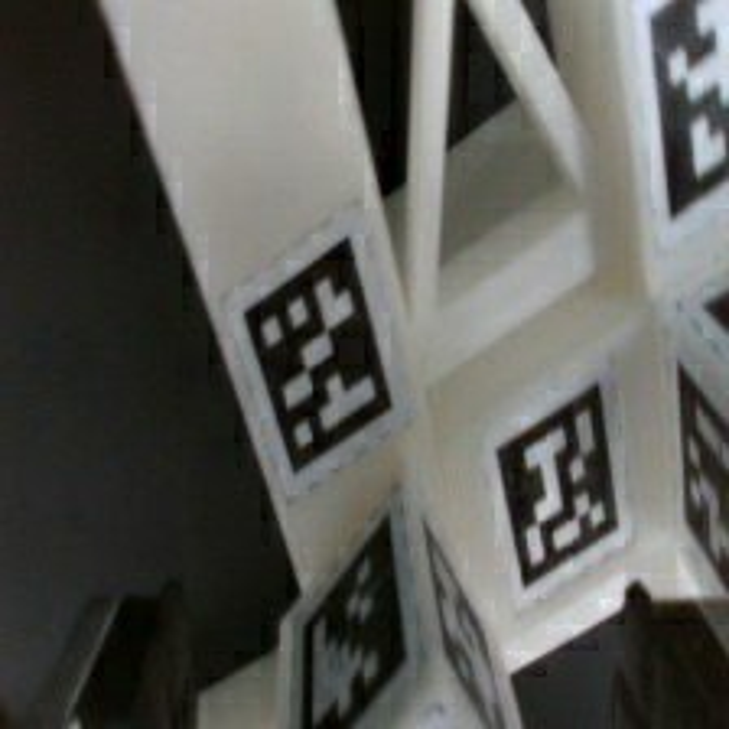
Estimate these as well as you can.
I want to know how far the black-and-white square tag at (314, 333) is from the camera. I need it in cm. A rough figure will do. 9 cm.
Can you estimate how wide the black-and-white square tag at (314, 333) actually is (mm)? It measures about 24 mm.
